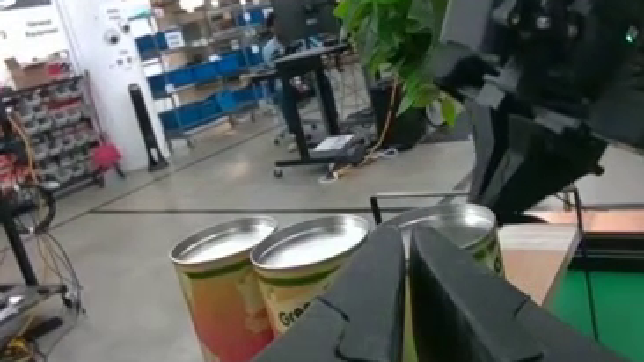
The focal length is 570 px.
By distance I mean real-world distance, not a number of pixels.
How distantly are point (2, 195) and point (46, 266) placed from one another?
0.555 metres

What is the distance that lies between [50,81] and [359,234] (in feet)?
18.586

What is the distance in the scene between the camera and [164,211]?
4415 mm

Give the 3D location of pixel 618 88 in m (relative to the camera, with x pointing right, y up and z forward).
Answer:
(0.149, 0.046, 0.275)

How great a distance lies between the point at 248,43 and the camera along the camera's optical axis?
5.687 metres

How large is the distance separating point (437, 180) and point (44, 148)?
3.673 m

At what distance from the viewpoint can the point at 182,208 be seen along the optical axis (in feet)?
14.240

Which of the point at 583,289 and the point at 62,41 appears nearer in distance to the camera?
the point at 583,289

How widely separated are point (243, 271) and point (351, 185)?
354.3cm

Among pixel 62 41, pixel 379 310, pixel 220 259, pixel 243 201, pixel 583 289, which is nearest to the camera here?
pixel 379 310

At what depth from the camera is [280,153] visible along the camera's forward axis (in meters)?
5.058

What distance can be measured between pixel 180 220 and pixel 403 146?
1701mm

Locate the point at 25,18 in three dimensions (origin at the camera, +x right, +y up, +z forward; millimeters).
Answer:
(-2669, 1472, 5190)

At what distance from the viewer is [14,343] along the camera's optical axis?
2.846 m

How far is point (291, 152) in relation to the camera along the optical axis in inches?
193.59

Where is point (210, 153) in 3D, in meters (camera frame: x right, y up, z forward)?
(-1.092, 0.274, 5.679)

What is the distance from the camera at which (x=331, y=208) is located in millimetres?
3553

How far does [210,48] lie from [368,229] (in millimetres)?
5628

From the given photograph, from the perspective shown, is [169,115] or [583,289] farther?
[169,115]

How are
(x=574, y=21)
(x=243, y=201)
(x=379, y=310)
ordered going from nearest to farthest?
(x=379, y=310)
(x=574, y=21)
(x=243, y=201)

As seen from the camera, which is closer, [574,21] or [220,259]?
[574,21]

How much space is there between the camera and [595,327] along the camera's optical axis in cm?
56.4

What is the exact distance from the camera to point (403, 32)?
0.474 metres
